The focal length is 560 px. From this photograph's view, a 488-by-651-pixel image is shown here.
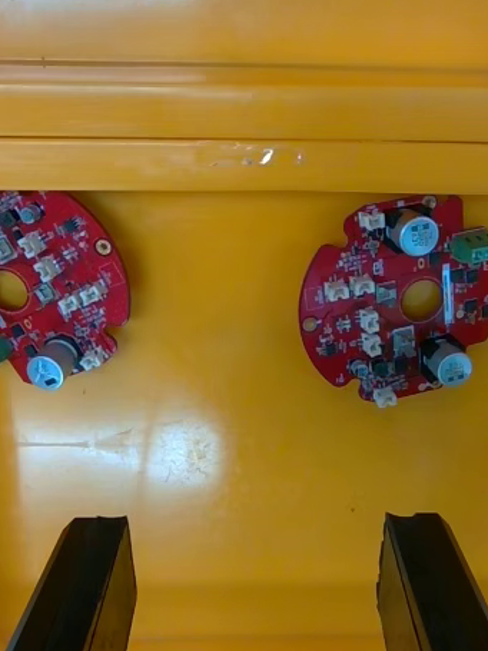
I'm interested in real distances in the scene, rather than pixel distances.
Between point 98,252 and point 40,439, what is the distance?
0.357 feet

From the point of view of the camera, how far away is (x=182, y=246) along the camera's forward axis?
23.6 cm

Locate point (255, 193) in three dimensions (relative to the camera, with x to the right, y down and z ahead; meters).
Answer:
(0.005, -0.054, 0.225)

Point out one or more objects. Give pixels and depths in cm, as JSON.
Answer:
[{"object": "yellow bin", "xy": [259, 455], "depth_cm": 28.3}]

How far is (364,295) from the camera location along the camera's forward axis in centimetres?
23.1

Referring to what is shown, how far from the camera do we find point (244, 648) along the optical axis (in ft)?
1.10

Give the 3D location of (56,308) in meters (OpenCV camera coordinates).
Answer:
(-0.078, -0.007, 0.236)

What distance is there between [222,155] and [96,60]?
8.5 cm

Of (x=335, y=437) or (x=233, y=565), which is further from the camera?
(x=233, y=565)

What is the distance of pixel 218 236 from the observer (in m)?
0.23

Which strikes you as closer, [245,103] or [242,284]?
[245,103]

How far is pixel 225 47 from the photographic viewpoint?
7.98 inches

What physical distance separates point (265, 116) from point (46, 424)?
0.19 meters

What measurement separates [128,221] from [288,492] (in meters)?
0.16

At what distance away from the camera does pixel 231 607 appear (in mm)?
328

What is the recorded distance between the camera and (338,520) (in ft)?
0.99

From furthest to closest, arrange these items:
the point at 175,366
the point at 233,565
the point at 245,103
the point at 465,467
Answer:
the point at 233,565, the point at 465,467, the point at 175,366, the point at 245,103

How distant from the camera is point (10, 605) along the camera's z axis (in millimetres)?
331
